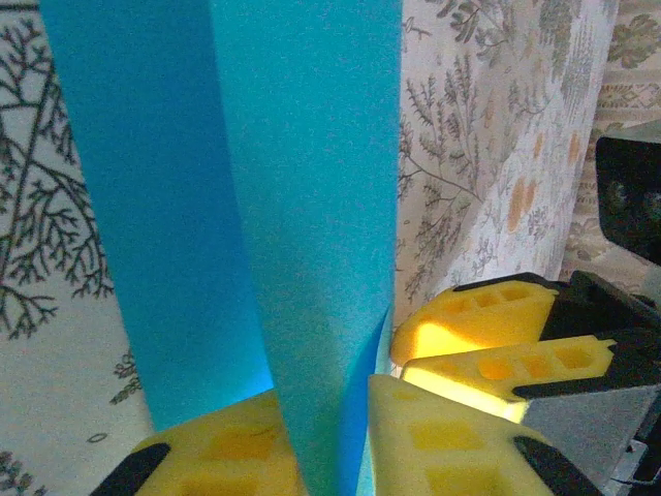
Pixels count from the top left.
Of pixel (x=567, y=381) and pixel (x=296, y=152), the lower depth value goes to pixel (x=296, y=152).
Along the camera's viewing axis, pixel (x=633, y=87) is 56 cm out.
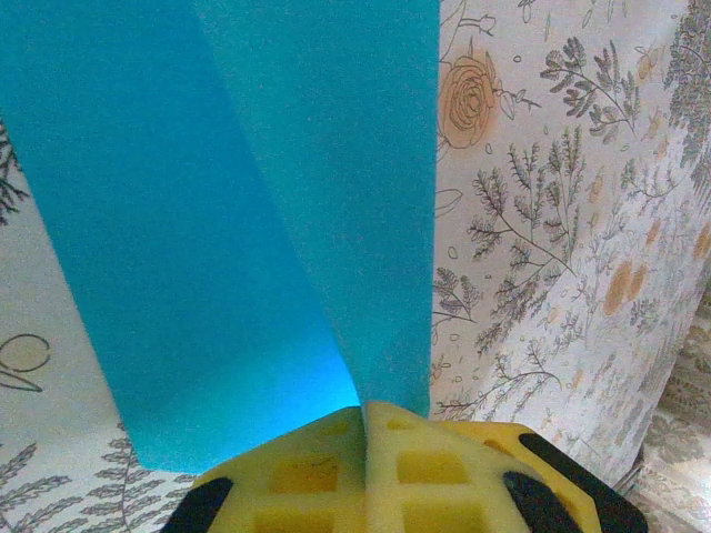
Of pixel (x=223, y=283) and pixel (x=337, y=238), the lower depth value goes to pixel (x=223, y=283).
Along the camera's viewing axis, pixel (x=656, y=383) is 51 cm out.
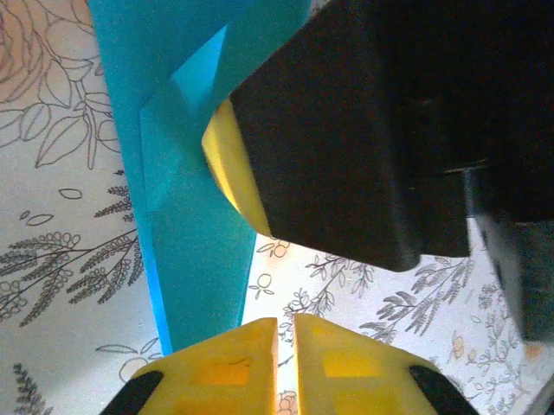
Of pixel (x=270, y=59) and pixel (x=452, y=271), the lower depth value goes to pixel (x=270, y=59).
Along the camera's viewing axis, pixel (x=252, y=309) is 13 cm out.
